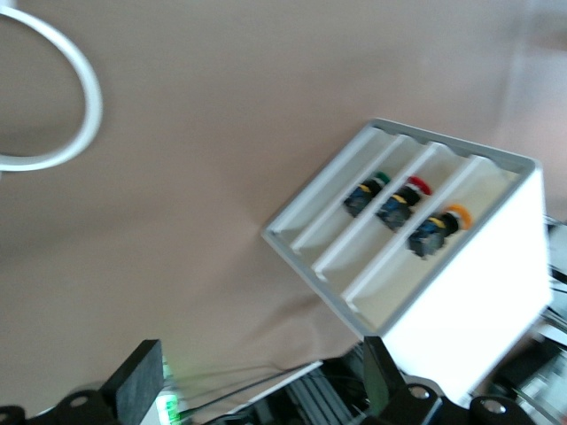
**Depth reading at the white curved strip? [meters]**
Approximately 0.395m.

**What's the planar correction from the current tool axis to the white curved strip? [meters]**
0.221m to the left / 0.139m up.

